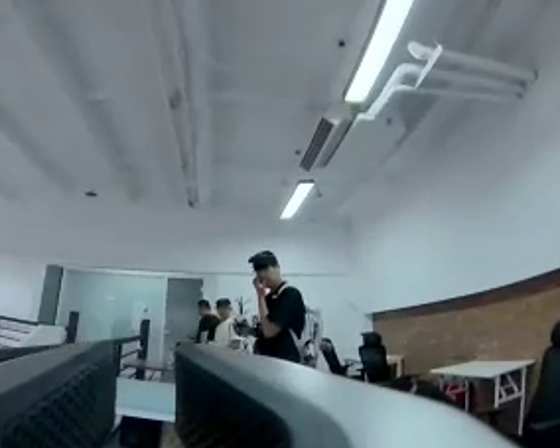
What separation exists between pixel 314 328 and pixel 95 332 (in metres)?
5.02

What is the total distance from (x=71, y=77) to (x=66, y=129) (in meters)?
1.06

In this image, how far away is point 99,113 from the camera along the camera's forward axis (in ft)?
9.38

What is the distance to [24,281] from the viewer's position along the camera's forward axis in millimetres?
3938

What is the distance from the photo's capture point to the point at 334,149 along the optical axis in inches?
114.97

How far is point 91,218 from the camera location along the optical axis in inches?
185.32

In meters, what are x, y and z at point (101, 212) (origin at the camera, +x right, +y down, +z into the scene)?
(-3.220, -0.183, 4.778)

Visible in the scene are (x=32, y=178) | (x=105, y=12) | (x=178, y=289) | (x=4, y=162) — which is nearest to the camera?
(x=105, y=12)

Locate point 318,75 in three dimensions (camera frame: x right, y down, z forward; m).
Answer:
(0.434, -1.364, 2.776)

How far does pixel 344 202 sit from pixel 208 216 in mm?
2304

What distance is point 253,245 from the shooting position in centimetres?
530.6

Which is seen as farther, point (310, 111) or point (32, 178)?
point (32, 178)

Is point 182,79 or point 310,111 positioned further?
point 310,111

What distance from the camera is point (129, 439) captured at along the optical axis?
7.004ft

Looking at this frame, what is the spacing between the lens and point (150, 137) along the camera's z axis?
3425 millimetres

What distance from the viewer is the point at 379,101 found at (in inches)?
90.88

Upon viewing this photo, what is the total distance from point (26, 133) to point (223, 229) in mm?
3621

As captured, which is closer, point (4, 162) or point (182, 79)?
point (182, 79)

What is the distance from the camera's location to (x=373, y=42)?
5.968 feet

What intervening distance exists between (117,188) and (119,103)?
2.38m

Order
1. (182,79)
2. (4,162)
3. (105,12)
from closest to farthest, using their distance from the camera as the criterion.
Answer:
1. (105,12)
2. (182,79)
3. (4,162)

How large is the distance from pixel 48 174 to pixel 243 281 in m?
3.87

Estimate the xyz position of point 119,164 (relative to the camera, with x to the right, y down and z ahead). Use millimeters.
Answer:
(-2306, -881, 3867)
